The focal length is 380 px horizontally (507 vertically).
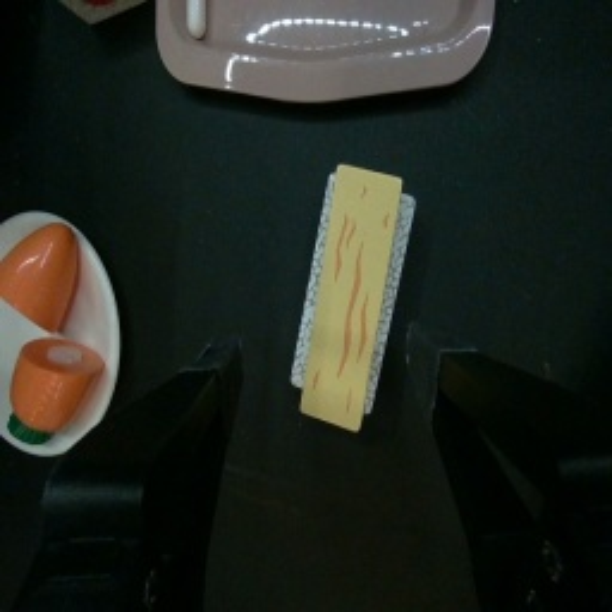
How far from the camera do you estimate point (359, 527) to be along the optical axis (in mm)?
181

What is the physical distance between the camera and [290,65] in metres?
0.167

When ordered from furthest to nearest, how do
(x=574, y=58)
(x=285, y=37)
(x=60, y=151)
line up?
(x=60, y=151)
(x=285, y=37)
(x=574, y=58)

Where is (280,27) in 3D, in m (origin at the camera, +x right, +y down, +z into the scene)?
(-0.011, -0.098, 0.174)

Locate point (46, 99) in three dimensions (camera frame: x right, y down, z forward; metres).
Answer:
(-0.147, -0.088, 0.211)

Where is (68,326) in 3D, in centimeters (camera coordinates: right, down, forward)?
(-12.4, 0.8, 19.5)

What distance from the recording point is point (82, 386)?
17.4 centimetres

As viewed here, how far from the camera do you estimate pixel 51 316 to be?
179mm

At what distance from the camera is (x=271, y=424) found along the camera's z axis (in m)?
0.189

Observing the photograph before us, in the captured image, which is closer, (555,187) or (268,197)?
(555,187)

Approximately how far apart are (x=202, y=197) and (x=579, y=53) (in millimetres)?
170

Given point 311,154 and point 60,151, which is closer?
point 311,154

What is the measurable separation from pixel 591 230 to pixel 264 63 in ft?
0.486

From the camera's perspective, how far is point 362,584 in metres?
0.183

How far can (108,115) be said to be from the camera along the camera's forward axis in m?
0.201

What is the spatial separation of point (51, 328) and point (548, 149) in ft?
0.760

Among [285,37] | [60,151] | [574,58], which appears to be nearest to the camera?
[574,58]

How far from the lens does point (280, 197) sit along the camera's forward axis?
18.1cm

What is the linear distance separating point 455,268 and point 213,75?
0.420 feet

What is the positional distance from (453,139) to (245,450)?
0.149 m

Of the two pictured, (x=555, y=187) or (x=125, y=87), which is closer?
(x=555, y=187)

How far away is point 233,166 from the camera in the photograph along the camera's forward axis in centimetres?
18.6
